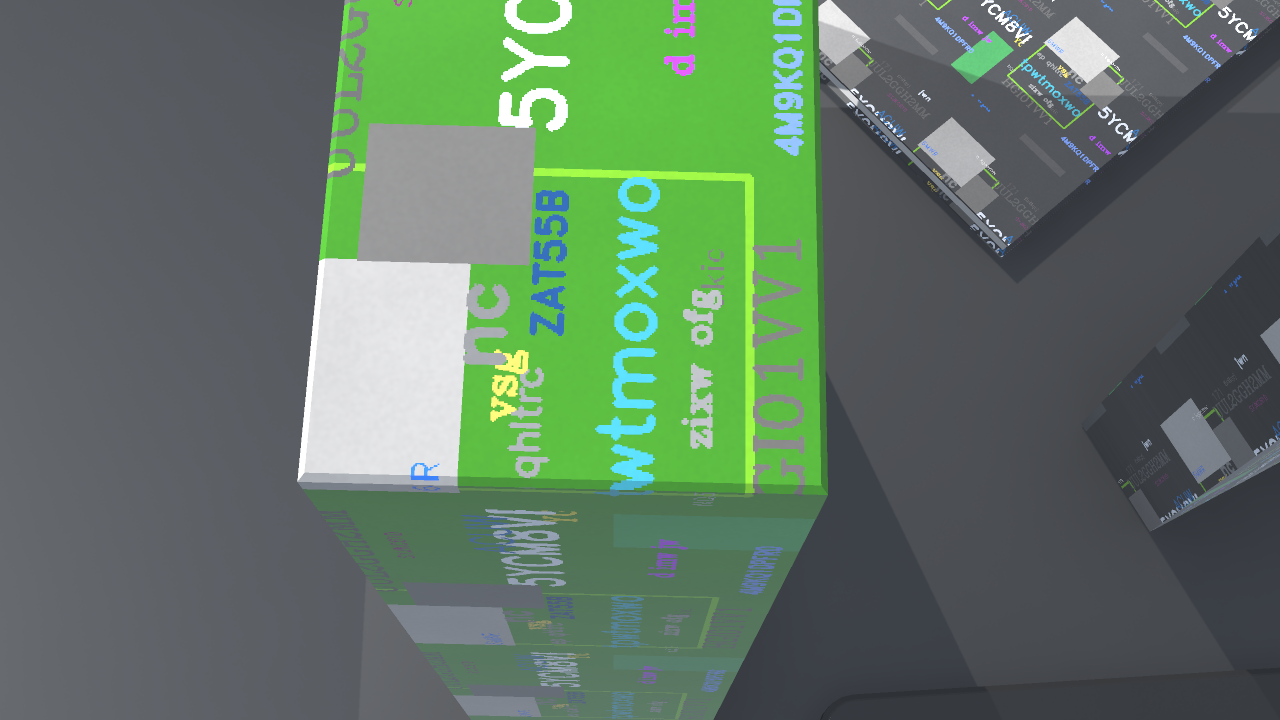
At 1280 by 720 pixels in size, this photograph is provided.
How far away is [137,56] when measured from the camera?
0.505 meters

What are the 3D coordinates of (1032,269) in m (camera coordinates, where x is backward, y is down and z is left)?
(-0.485, -0.028, -0.122)

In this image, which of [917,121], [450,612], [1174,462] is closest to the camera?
[450,612]

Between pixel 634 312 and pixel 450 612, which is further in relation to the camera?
pixel 450 612

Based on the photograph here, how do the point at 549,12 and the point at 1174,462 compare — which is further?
the point at 1174,462

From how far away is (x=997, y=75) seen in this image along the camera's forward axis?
496 millimetres

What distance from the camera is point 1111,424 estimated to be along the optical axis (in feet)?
1.470

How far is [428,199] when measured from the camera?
17.2cm

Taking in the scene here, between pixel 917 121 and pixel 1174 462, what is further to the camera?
pixel 917 121

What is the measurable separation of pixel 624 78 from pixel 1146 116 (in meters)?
0.357

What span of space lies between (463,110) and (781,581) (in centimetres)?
7.5

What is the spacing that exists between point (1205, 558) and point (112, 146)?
1.174 feet

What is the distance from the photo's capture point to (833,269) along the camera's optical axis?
0.484 metres

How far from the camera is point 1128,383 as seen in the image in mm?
427

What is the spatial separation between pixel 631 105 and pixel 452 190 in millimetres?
23

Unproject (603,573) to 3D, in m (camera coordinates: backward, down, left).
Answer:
(-0.202, 0.028, 0.005)

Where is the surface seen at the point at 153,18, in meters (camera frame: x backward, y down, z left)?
(-0.510, -0.112, 0.159)

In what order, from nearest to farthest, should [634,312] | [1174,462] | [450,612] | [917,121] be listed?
[634,312] < [450,612] < [1174,462] < [917,121]

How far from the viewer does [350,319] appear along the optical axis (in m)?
0.167

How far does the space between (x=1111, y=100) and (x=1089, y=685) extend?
0.185 m

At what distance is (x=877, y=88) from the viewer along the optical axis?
494mm

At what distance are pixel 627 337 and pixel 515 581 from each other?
5.4 centimetres

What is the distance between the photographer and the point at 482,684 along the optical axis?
0.303 metres
